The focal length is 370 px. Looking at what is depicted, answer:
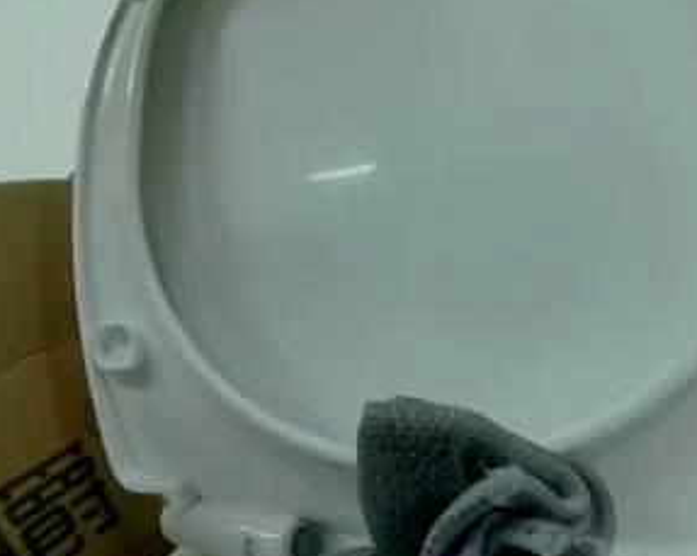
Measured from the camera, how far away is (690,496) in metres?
0.076

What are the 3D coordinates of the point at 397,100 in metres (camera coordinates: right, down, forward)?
(0.015, -0.063, 0.130)

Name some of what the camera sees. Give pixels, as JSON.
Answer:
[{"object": "grey cloth", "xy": [462, 489]}]

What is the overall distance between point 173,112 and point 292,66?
65mm

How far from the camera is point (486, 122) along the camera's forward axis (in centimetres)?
11.6

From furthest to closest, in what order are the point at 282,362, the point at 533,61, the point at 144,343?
the point at 144,343, the point at 282,362, the point at 533,61

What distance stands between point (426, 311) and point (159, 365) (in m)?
0.142

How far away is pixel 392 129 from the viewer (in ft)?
0.429

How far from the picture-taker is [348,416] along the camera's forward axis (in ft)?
0.461

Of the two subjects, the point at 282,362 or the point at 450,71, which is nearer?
the point at 450,71

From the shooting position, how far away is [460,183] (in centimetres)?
12.0

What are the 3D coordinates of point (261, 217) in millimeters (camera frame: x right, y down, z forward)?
(-35, -25, 155)

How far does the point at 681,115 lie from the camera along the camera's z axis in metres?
0.085

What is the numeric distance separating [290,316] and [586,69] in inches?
5.45

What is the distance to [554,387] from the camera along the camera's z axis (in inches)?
4.11

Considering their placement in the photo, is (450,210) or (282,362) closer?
(450,210)

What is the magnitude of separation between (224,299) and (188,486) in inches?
4.39

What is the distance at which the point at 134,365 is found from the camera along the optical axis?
0.630ft
